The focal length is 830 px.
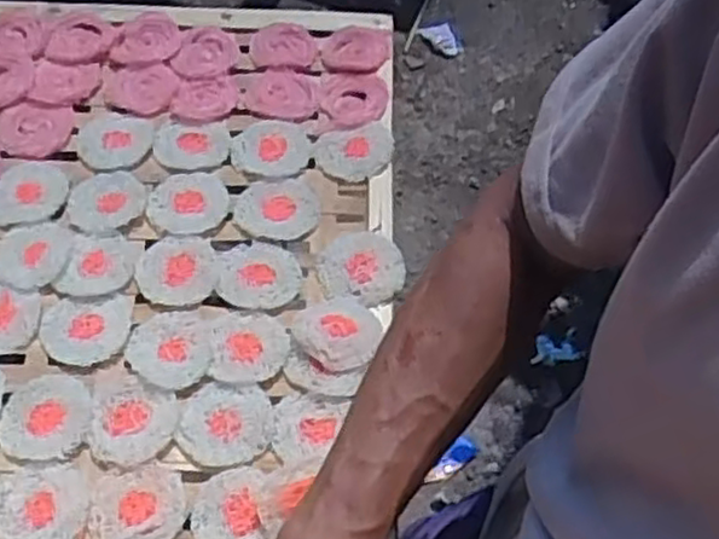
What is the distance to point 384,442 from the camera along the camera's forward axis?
44.2 centimetres

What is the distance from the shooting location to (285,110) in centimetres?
73.7

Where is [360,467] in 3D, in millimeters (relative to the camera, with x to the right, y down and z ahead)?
(1, 106, 443)

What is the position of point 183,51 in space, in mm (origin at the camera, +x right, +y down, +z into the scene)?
(-162, -201, 763)

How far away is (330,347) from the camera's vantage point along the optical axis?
0.61 metres

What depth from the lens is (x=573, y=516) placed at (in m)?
0.41

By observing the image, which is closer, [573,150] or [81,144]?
[573,150]

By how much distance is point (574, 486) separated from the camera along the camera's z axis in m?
0.42

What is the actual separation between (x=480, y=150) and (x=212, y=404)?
1.20 m

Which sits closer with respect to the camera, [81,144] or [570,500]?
[570,500]

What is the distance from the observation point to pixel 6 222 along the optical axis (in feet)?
2.18

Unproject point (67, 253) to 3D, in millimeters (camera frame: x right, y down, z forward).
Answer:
(-228, -13, 647)

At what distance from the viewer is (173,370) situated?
0.60 metres

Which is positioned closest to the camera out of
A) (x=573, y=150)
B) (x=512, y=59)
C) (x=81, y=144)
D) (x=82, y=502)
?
(x=573, y=150)

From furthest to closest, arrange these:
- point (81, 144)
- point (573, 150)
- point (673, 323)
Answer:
point (81, 144)
point (573, 150)
point (673, 323)

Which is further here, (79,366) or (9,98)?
(9,98)

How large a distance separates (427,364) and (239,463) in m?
0.20

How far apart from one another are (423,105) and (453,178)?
0.622 ft

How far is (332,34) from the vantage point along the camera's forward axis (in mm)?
782

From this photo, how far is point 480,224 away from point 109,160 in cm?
38.7

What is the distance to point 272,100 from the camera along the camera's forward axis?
2.430 feet

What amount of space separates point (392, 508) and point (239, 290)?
0.831 feet

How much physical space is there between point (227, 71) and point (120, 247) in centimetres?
20.3
